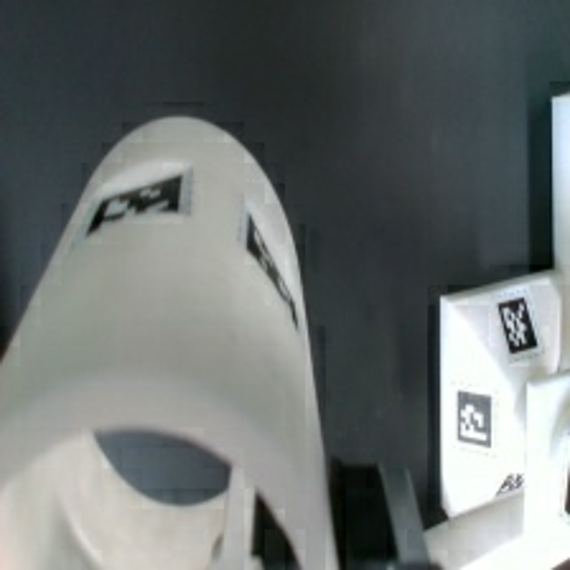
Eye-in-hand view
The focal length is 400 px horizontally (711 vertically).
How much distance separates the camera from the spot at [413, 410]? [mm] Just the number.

271

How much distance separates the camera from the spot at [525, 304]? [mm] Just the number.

263

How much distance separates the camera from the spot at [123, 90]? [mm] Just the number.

216

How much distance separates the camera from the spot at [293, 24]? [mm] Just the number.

230

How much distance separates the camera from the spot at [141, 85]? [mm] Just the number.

217

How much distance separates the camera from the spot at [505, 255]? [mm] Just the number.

272

